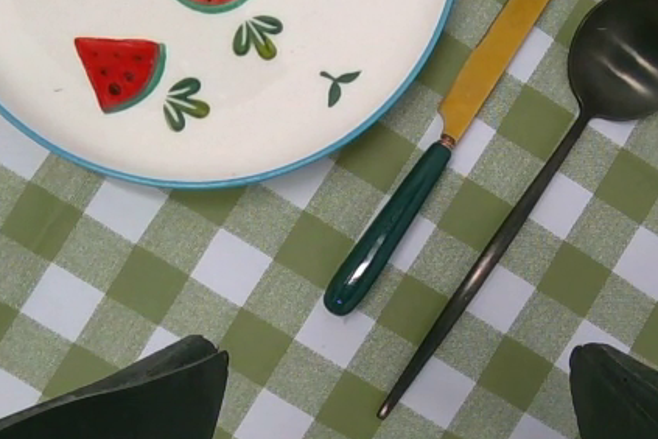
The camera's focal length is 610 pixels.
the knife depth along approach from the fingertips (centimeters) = 16.1
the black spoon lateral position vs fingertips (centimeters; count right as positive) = +9.3
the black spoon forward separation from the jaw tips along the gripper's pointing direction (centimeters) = 14.2
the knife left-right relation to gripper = right
